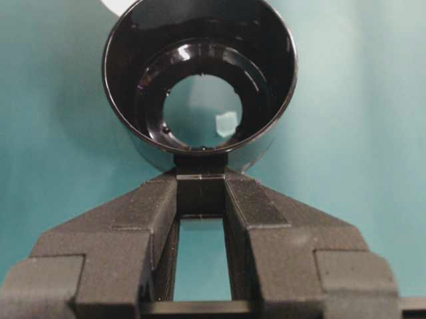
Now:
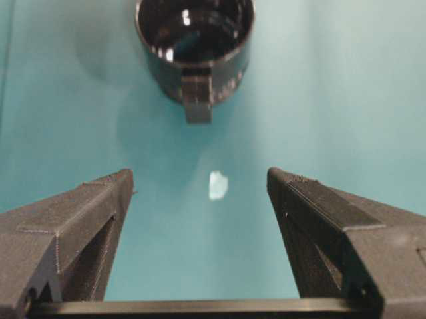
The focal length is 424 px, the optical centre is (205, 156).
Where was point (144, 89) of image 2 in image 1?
[132, 159]
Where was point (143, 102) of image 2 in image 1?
[131, 178]
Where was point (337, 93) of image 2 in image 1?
[397, 166]
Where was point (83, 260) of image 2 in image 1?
on the gripper
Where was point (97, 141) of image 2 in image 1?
hidden
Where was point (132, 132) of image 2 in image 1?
hidden
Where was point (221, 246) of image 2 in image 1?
out of view
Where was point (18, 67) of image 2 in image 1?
out of view
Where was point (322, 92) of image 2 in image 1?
[375, 165]
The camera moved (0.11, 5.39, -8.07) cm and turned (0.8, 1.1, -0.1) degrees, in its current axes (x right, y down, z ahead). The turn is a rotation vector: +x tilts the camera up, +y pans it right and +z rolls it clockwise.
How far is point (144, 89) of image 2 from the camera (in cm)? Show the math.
Match in image 1: (132, 159)
Lens distortion: small
Corrected for the turn = (132, 159) rotated by (-0.8, -1.1, 0.1) degrees = (124, 165)
Shift in y = 165 − 89 = 76 px
Pixels from centre = 165 − 156 = 9 px
Depth = (focal length × move down − pixels from centre × move ahead) / shift = (424 × 5.39 − 9 × (-8.07)) / 76 = (2285.36 − (-72.63)) / 76 = 2357.99 / 76 = 31.0 cm
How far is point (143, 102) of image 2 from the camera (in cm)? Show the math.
Match in image 1: (131, 178)
Lens distortion: small
Corrected for the turn = (131, 178) rotated by (-0.8, -1.1, 0.1) degrees = (122, 184)
Shift in y = 184 − 102 = 82 px
Pixels from centre = 184 − 156 = 28 px
Depth = (focal length × move down − pixels from centre × move ahead) / shift = (424 × 5.39 − 28 × (-8.07)) / 82 = (2285.36 − (-225.96)) / 82 = 2511.32 / 82 = 30.6 cm
